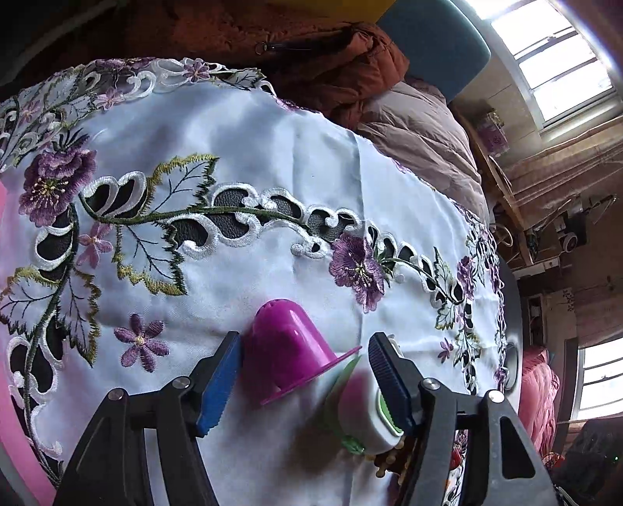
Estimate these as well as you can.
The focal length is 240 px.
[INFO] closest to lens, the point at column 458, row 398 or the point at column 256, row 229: the point at column 458, row 398
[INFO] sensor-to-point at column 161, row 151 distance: 12 cm
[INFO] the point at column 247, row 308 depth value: 13 cm
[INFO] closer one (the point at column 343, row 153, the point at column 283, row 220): the point at column 283, row 220
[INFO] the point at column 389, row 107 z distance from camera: 36 cm
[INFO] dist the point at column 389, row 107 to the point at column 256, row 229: 41 cm
